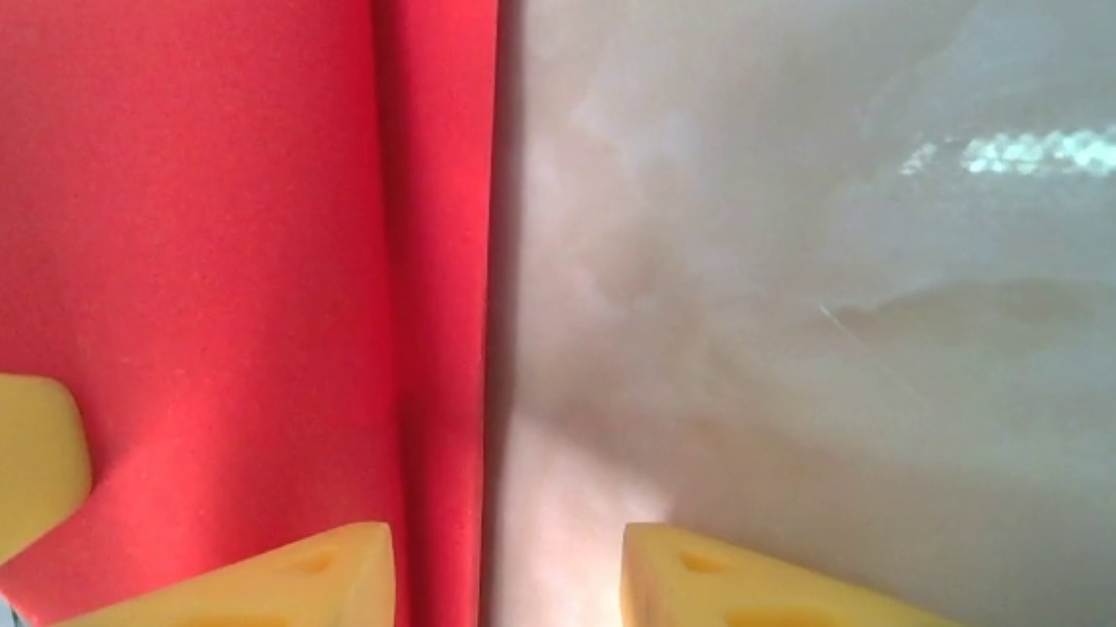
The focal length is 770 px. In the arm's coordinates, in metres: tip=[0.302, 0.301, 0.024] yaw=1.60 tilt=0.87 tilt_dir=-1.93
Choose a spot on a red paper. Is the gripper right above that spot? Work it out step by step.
Red paper: at (162, 202)
Spot straight below the gripper: (590, 519)
Gap right in the image ~ -0.041 m
Gap up in the image ~ 0.043 m
Image right, in the arm's axes = (cos(yaw), sin(yaw)) = (cos(1.60), sin(1.60)) = (-0.029, 1.000)
Image up, in the arm's axes = (-sin(yaw), cos(yaw)) = (-1.000, -0.029)
Move = gap right * image right + gap up * image up = -0.041 * (-0.029, 1.000) + 0.043 * (-1.000, -0.029) = (-0.042, -0.042) m
Target = tip + move = (0.302, 0.301) + (-0.042, -0.042) = (0.260, 0.259) m
Length of the move = sqrt((-0.042)**2 + (-0.042)**2) = 0.059 m
Lined up (within 0.02 m)? 0.059 >= 0.02, so no
